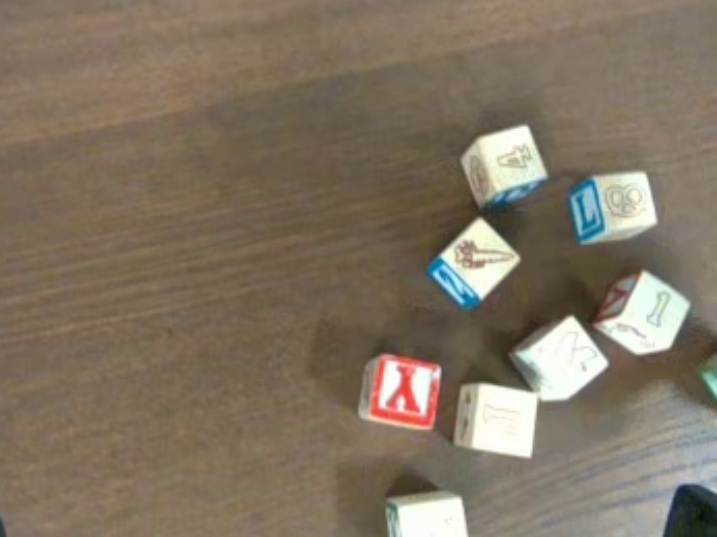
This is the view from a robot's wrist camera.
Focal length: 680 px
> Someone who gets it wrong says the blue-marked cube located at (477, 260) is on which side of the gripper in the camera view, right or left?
Left
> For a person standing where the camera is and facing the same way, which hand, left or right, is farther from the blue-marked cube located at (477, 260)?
Left
